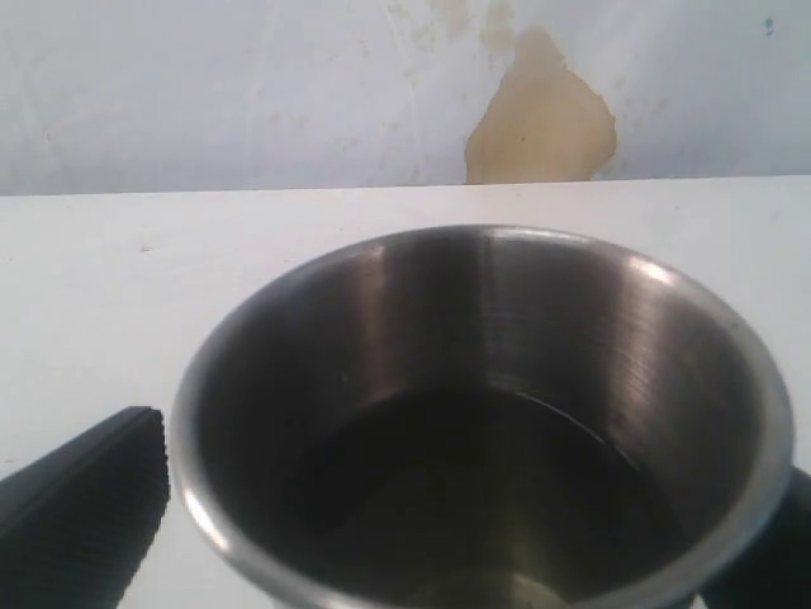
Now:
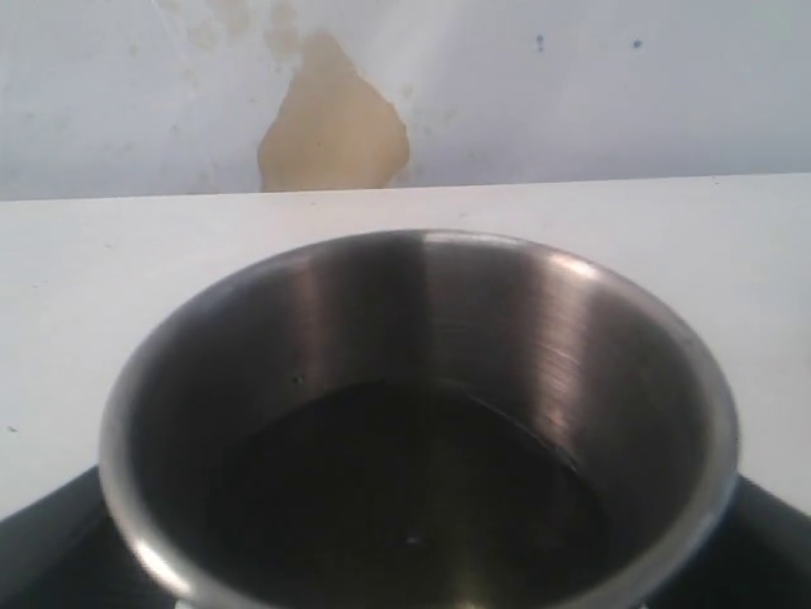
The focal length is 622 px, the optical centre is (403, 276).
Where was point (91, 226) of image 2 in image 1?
[323, 212]
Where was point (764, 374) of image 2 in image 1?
out of view
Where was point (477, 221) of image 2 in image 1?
[692, 214]
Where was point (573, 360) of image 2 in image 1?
moved
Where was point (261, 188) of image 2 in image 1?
[466, 181]
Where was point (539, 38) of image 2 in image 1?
[768, 23]
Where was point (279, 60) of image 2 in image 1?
[492, 58]
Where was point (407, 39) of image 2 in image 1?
[623, 31]
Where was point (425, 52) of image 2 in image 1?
[640, 43]
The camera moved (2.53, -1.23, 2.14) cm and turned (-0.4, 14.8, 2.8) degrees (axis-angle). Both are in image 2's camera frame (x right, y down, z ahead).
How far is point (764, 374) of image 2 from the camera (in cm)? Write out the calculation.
Same point in image 1: out of view, so can't triangulate
Estimated depth ≈ 28.7 cm
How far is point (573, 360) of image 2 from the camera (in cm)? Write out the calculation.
Same point in image 1: it moved, so can't triangulate
Estimated depth ≈ 11.5 cm
